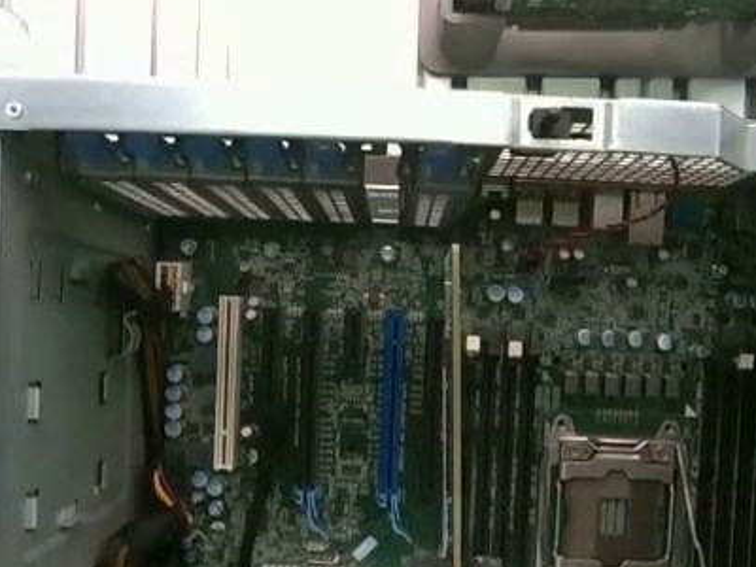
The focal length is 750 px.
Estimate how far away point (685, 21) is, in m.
0.36
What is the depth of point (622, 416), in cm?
38.3
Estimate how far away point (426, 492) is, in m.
0.38
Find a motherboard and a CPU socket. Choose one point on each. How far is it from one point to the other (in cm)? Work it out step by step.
Motherboard: at (596, 452), depth ~ 38.0 cm
CPU socket: at (617, 490), depth ~ 38.1 cm
Gap across the image ~ 2.3 cm
Depth gap = 38.1 - 38.0 = 0.1 cm
Straight-line distance = sqrt(gap across the image**2 + depth gap**2) = sqrt(2.3**2 + 0.1**2) = 2.3 cm
